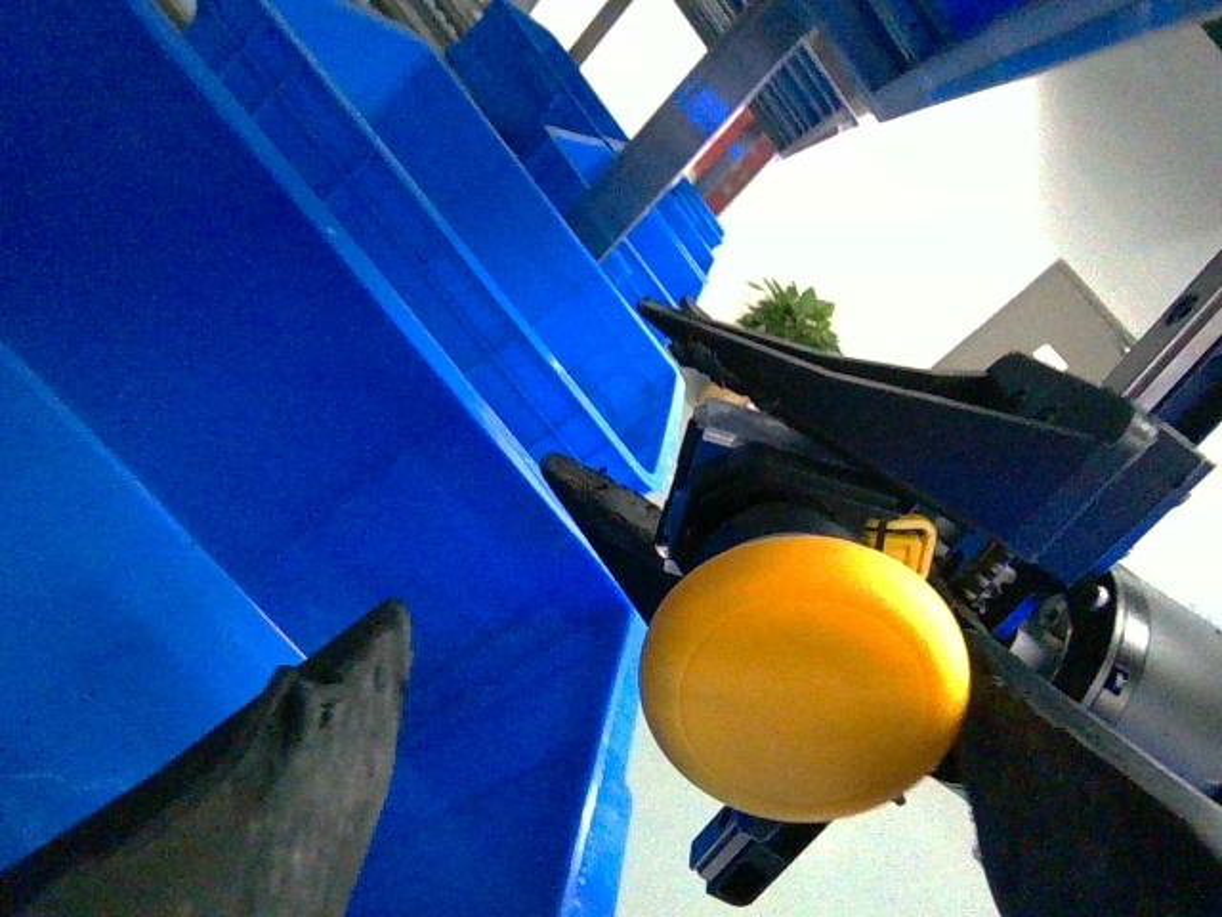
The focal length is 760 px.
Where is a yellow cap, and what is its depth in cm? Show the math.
Position in the image: (804, 663)
Edges: (804, 535), (804, 820)
Span in the image = 820 - 535 = 285 px
Actual span ~ 3.9 cm
Depth = focal length * actual span / span in the image = 760 * 3.9 / 285 = 10.4 cm
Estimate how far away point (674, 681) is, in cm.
10.3
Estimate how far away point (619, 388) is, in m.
0.821
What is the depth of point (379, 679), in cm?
8.6
